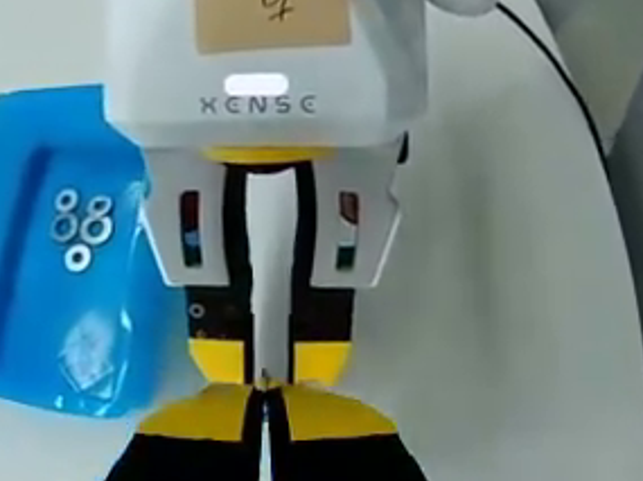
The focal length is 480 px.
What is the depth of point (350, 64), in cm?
7.5
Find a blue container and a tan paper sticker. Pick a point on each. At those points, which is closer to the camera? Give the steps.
Blue container: at (19, 328), depth ≈ 22.9 cm
Tan paper sticker: at (256, 5), depth ≈ 7.4 cm
Depths: 7.4 < 22.9
Closer to the camera: tan paper sticker
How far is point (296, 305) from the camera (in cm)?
16.1
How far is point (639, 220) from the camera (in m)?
0.255
